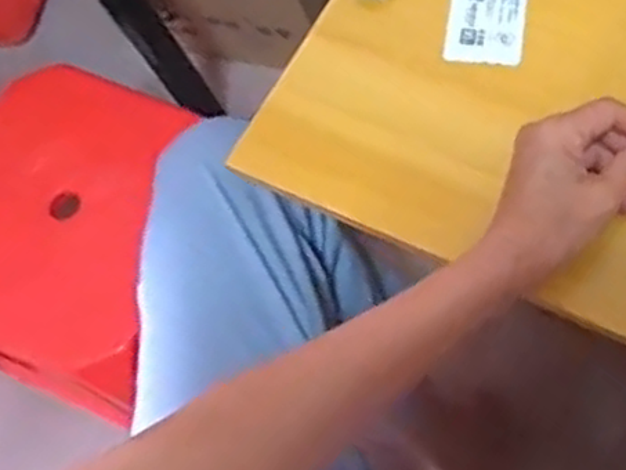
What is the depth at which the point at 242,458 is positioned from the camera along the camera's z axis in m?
0.383

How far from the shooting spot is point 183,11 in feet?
3.542

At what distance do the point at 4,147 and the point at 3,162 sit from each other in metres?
0.014

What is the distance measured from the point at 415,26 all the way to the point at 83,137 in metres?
0.395

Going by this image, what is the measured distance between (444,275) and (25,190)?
0.518m

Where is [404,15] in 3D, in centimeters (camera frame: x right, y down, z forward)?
(6.0, -14.4, 56.2)

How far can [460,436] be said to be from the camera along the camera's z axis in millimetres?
1018

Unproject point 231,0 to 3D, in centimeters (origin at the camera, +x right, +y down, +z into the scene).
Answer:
(-9.3, -28.8, 108.5)

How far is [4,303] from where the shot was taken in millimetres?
859

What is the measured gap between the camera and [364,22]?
564 millimetres

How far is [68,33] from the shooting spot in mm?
1335

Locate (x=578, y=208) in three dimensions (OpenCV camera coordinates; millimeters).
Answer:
(138, -13, 435)

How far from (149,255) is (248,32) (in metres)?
0.561

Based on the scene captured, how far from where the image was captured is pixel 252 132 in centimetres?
55.1

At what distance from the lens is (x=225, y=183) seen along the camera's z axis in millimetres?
633

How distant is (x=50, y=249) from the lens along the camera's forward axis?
0.853 m
